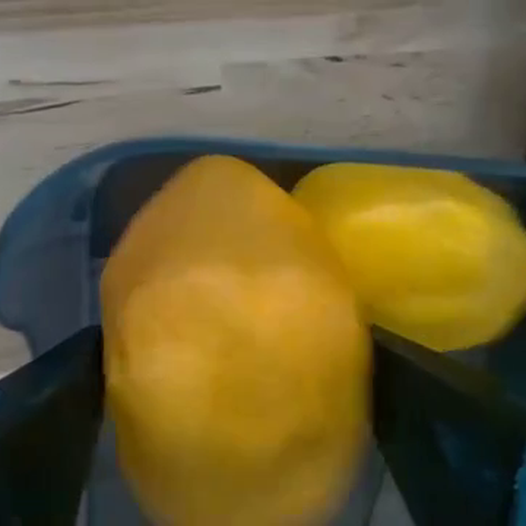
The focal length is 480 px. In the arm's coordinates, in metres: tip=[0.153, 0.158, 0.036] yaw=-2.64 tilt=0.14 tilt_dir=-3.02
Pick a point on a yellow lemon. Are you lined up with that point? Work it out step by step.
Yellow lemon: at (228, 351)
Spot straight below the gripper: (239, 343)
Gap right in the image ≈ -0.006 m
Gap up in the image ≈ 0.011 m
Image right, in the arm's axes = (cos(yaw), sin(yaw)) = (cos(-2.64), sin(-2.64)) = (-0.877, -0.481)
Image up, in the arm's axes = (-sin(yaw), cos(yaw)) = (0.481, -0.877)
Move = gap right * image right + gap up * image up = -0.006 * (-0.877, -0.481) + 0.011 * (0.481, -0.877) = (0.011, -0.007) m
Goal = tip + move = (0.153, 0.158) + (0.011, -0.007) = (0.164, 0.151) m
Length of the move = sqrt(0.011^2 + (-0.007)^2) = 0.013 m
Lined up (within 0.02 m)? 0.013 < 0.02, so yes
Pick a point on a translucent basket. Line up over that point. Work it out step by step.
Translucent basket: at (47, 219)
Spot straight below the gripper: (239, 343)
Gap right in the image ≈ -0.047 m
Gap up in the image ≈ 0.017 m
Image right, in the arm's axes = (cos(yaw), sin(yaw)) = (cos(-2.64), sin(-2.64)) = (-0.877, -0.481)
Image up, in the arm's axes = (-sin(yaw), cos(yaw)) = (0.481, -0.877)
Move = gap right * image right + gap up * image up = -0.047 * (-0.877, -0.481) + 0.017 * (0.481, -0.877) = (0.049, 0.008) m
Goal = tip + move = (0.153, 0.158) + (0.049, 0.008) = (0.202, 0.166) m
Length of the move = sqrt(0.049^2 + 0.008^2) = 0.050 m
Lined up already (within 0.02 m)? 0.050 >= 0.02, so no
